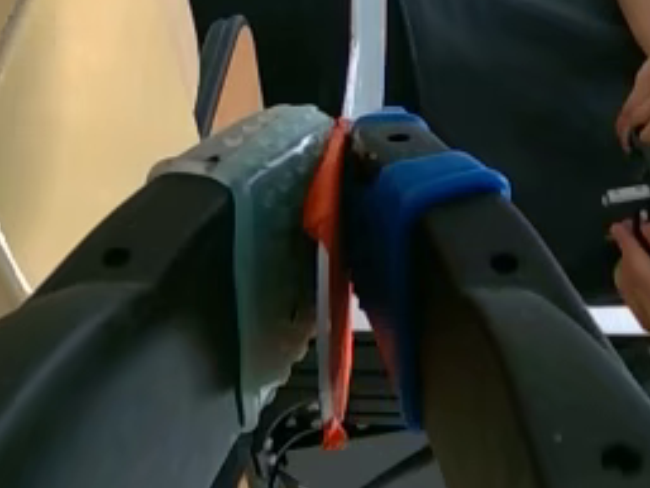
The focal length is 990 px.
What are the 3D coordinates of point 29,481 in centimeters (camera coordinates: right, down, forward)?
(-1.9, 1.5, 7.0)

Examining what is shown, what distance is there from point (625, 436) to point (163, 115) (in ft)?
0.614

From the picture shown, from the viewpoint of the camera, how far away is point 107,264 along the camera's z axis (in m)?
0.091

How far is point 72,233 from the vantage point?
0.188 meters

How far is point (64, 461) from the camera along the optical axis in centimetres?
7.4

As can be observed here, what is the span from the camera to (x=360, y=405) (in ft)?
2.998

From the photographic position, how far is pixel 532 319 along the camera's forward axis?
3.14 inches

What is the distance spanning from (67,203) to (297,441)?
767 mm

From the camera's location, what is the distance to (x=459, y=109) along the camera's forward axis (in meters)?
0.954

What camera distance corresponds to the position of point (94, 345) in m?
0.078

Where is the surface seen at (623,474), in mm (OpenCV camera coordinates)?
(20, 15, 65)

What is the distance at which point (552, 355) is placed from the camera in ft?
0.248

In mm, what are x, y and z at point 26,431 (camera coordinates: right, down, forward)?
(-20, 12, 71)

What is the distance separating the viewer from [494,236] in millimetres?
94
